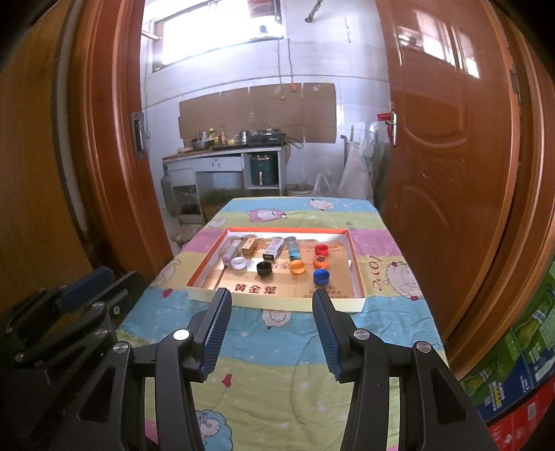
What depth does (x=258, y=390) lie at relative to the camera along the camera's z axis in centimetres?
21.5

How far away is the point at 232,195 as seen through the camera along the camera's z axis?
2145 millimetres

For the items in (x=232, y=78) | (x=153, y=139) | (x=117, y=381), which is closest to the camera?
(x=117, y=381)

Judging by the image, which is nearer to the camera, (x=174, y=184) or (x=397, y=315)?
(x=397, y=315)

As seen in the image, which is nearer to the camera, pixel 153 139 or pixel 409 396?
pixel 409 396

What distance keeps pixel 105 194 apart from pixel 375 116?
2.365 meters

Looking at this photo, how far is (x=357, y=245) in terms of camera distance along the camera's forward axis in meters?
0.493

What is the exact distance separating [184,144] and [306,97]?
5.027 ft

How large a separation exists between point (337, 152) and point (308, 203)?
1.579m

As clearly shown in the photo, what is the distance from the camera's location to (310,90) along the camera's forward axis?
1.805m

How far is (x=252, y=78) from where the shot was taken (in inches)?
71.86

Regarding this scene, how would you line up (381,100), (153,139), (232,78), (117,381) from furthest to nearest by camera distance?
(153,139), (232,78), (381,100), (117,381)

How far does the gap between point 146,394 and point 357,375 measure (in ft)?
0.953

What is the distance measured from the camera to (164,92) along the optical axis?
6.520 ft

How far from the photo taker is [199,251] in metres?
0.504

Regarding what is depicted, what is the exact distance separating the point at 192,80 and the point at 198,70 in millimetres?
139

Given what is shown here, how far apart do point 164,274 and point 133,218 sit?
0.461 ft

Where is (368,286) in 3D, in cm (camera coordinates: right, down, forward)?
(17.6, 9.1, 36.4)

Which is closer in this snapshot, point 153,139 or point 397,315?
point 397,315

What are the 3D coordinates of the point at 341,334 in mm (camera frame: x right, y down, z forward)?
(27, 40, 78)

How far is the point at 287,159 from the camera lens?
2.108 metres

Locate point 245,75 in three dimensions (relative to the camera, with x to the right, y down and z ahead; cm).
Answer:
(-31.3, -174.9, 181.1)

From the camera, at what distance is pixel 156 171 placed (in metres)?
2.527
